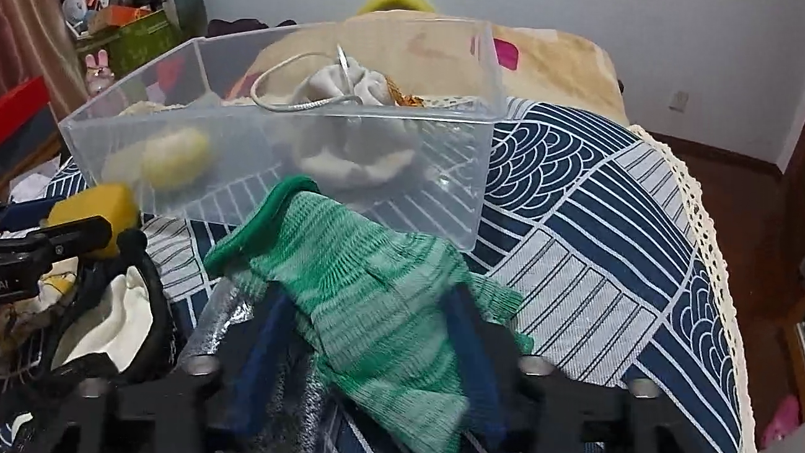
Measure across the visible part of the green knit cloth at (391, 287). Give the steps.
Physical size ≈ 5.6 cm
Opposite edges: (319, 372), (435, 237)
Apparent size = √((435 - 319)² + (372 - 237)²) = 178 px
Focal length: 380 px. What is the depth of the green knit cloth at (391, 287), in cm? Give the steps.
Distance from the camera = focal length × physical size / apparent size = 380 × 5.6 / 178 = 12.0 cm
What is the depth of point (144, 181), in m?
0.20
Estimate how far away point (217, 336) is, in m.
0.12
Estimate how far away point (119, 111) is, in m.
0.23
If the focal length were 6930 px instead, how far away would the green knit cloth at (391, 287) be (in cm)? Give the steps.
Distance from the camera = focal length × physical size / apparent size = 6930 × 5.6 / 178 = 218.0 cm
